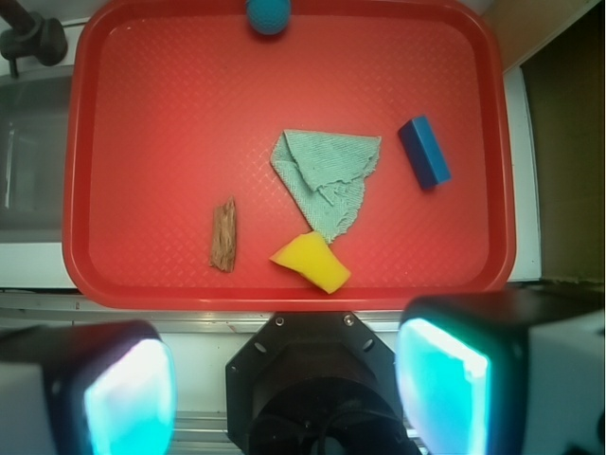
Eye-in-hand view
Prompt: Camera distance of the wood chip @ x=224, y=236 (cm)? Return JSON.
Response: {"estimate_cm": 27.0}

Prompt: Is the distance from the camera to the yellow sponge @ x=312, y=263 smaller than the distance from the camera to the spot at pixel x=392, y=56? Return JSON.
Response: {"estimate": true}

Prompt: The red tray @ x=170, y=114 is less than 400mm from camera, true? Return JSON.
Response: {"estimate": true}

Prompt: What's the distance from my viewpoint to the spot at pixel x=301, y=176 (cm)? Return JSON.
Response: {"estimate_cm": 27.6}

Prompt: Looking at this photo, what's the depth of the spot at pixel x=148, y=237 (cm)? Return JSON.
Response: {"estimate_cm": 28.1}

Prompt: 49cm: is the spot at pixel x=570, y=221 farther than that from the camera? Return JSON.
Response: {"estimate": false}

